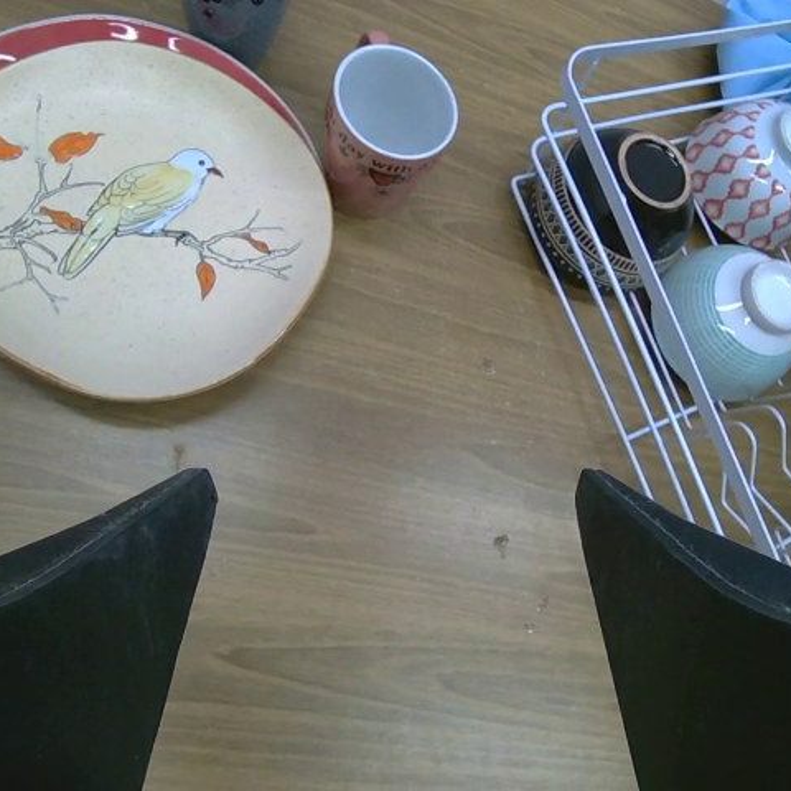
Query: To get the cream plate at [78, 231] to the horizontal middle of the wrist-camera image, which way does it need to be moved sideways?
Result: right
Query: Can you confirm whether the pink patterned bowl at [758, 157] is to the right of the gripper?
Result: yes
